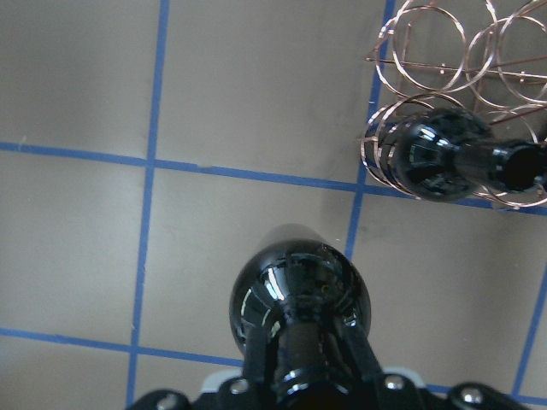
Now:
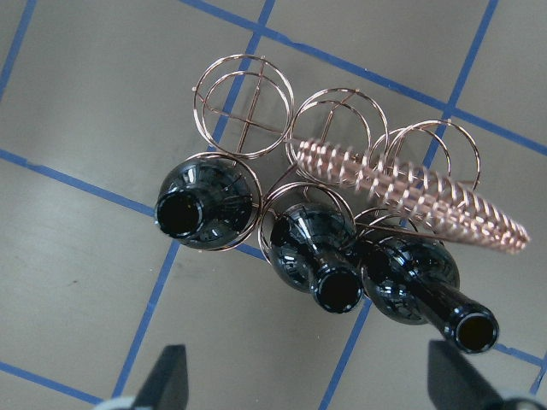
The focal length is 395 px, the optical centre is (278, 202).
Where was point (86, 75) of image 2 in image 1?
[233, 66]
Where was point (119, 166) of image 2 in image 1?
[285, 147]
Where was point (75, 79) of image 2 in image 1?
[224, 74]
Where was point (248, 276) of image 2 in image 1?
[434, 222]
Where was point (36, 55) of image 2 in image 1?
[180, 60]
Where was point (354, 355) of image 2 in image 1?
out of view
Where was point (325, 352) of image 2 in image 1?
[526, 278]
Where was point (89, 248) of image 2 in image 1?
[275, 234]
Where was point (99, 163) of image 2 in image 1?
[266, 150]
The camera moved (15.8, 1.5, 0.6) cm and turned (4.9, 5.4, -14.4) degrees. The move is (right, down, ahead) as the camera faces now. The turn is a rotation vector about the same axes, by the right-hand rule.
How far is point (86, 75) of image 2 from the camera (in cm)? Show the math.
In image 1: (233, 66)
Lens distortion: small
Without the rotation = (233, 66) rotated by (-4.9, -5.4, 14.4) degrees = (228, 90)
Parallax in x = 228 - 86 = 142 px
Pixels from centre = 228 - 278 = -50 px
Depth = (focal length × move right - pixels from centre × move ahead) / parallax = (395 × 15.8 - (-50) × 0.6) / 142 = (6241 - (-30)) / 142 = 6271 / 142 = 44.2 cm
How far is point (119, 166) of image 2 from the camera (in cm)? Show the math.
In image 1: (285, 147)
Lens distortion: small
Without the rotation = (285, 147) rotated by (-4.9, -5.4, 14.4) degrees = (257, 180)
Parallax in x = 257 - 119 = 138 px
Pixels from centre = 257 - 278 = -21 px
Depth = (focal length × move right - pixels from centre × move ahead) / parallax = (395 × 15.8 - (-21) × 0.6) / 138 = (6241 - (-12.6)) / 138 = 6253.6 / 138 = 45.3 cm
